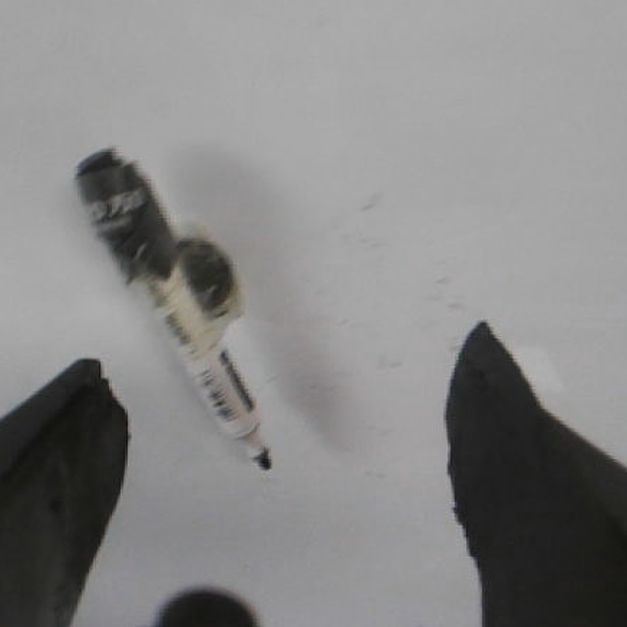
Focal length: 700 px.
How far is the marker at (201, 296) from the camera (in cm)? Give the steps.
True span ≈ 3.2 cm
Endpoints: (164, 322), (235, 275)
Apparent span = sqrt((235 - 164)^2 + (322 - 275)^2) = 85 px
Depth = focal length * true span / apparent span = 700 * 3.2 / 85 = 26.4 cm
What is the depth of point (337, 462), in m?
0.304
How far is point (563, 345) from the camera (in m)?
0.265
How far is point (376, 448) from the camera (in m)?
0.298
